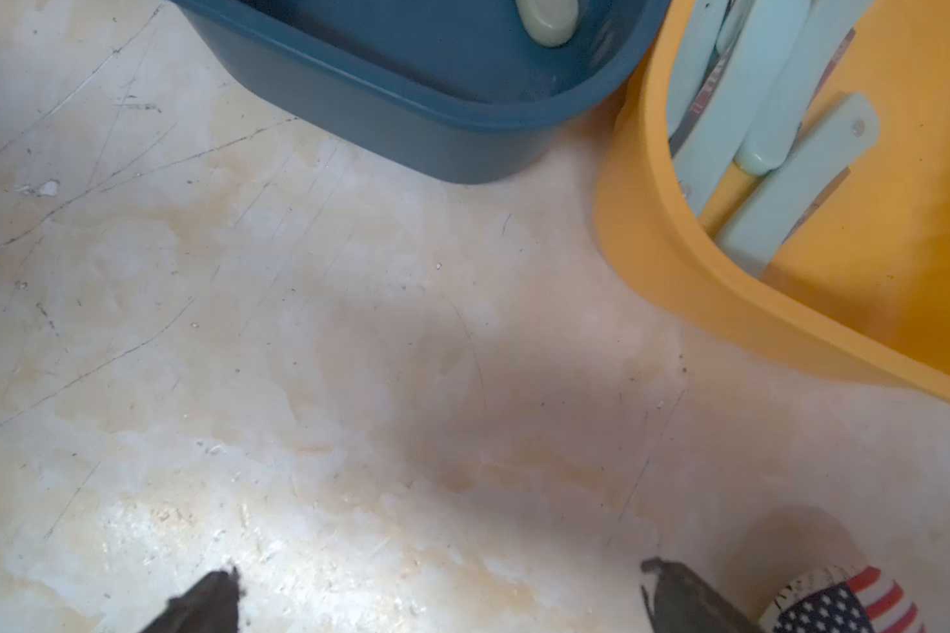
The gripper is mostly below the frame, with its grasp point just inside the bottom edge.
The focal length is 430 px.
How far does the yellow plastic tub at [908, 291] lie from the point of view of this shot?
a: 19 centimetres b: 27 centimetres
a
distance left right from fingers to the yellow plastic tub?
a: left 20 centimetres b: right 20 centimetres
b
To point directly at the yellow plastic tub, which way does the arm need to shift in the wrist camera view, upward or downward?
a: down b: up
b
